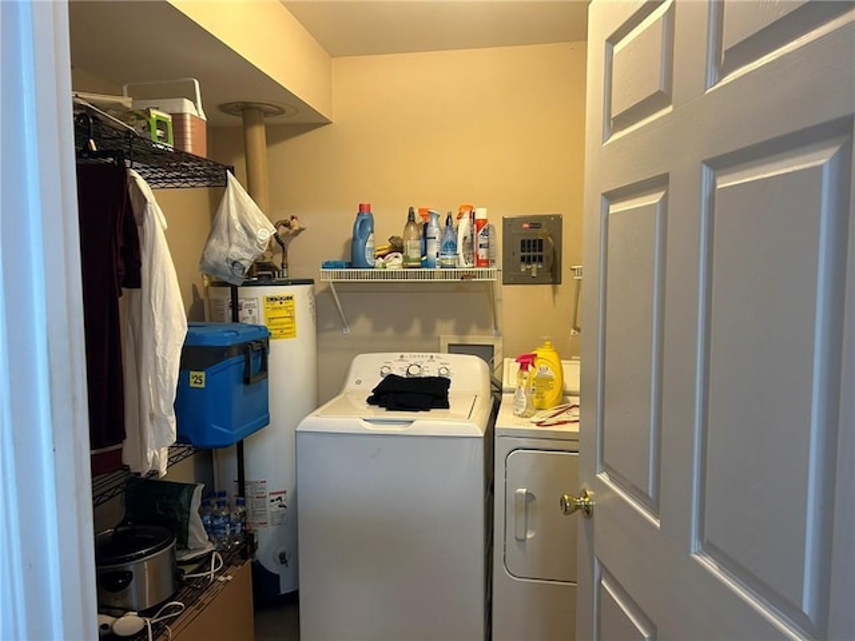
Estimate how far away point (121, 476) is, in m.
1.75
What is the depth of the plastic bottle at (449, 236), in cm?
245.5
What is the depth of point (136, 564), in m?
1.64
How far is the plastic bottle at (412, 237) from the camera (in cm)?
248.0
